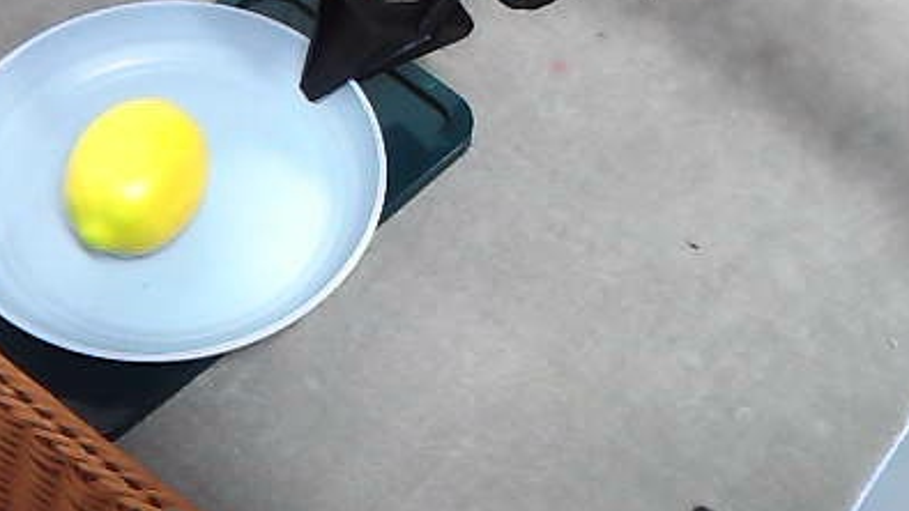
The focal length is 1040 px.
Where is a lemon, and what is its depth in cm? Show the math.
Pixel: (134, 182)
Edges: (135, 100), (135, 254)
Size in the image = 254 - 100 = 154 px
Real size ≈ 6.9 cm
Depth = focal length * real size / size in the image = 1040 * 6.9 / 154 = 46.6 cm
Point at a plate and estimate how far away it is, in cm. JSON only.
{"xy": [277, 235], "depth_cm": 49.9}
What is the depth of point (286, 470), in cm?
44.4
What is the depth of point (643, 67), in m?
0.585
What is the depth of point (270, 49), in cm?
54.6
